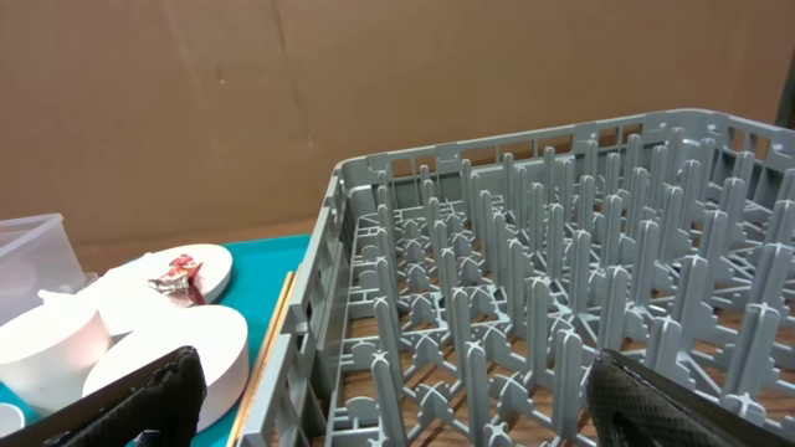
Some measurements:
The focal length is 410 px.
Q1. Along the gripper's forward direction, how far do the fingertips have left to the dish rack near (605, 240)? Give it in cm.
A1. 27.4 cm in the pointing direction.

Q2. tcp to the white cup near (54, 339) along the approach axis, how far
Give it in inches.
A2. The white cup near (54, 339): 6.6 in.

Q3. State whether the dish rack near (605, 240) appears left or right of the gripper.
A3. The dish rack near (605, 240)? right.

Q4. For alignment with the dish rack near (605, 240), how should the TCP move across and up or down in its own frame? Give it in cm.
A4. It's 20.2 cm right and 10.5 cm down in the gripper's frame.

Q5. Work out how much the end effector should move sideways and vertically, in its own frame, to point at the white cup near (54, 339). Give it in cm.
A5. Aligning the claw with the white cup near (54, 339) in the gripper frame takes 26.1 cm left and 13.8 cm down.

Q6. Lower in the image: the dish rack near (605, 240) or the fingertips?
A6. In the image, the fingertips appear lower than the dish rack near (605, 240).

